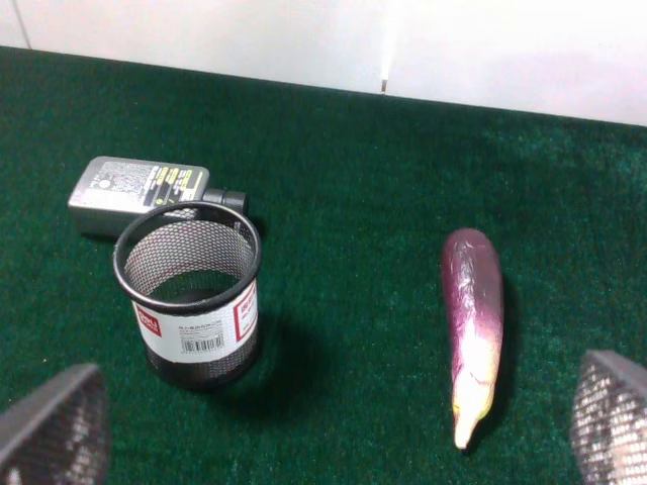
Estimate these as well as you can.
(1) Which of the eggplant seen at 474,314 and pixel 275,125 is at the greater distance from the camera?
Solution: pixel 275,125
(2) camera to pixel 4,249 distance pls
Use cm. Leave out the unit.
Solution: 49.4
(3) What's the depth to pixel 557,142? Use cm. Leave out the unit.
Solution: 63.1
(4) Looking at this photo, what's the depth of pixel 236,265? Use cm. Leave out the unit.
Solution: 43.0
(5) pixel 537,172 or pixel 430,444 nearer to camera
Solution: pixel 430,444
